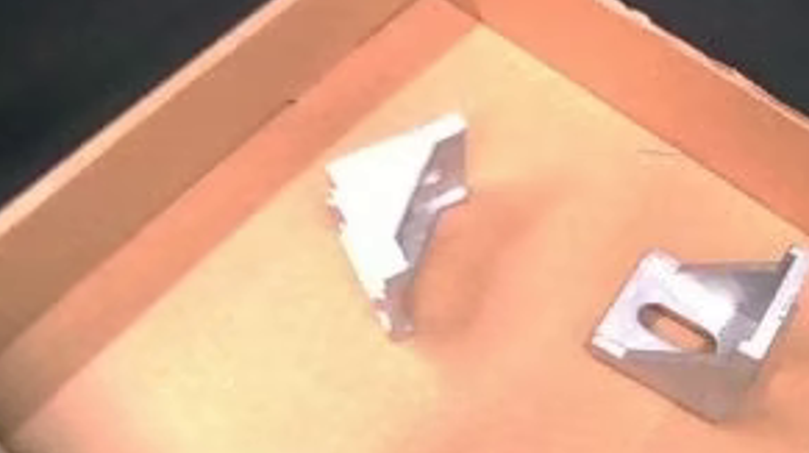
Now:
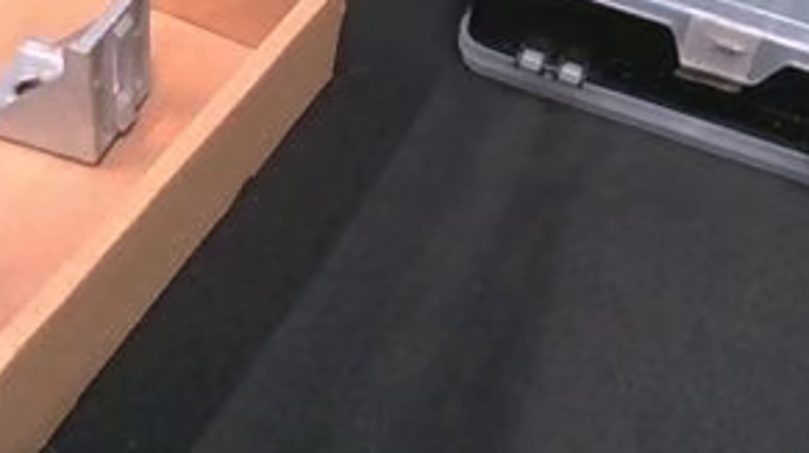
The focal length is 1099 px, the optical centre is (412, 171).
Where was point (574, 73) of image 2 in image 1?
out of view
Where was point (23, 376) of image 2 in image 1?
out of view
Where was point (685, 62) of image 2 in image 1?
out of view
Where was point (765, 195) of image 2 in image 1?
out of view
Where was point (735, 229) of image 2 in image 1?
out of view
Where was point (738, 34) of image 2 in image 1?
out of view
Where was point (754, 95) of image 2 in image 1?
out of view
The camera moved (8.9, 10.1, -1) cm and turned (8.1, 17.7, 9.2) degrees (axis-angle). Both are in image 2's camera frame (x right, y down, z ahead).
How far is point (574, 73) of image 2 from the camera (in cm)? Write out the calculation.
Same point in image 1: out of view, so can't triangulate
Depth ≈ 33.2 cm
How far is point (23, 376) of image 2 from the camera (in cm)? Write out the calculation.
Same point in image 1: out of view, so can't triangulate
Depth ≈ 21.9 cm
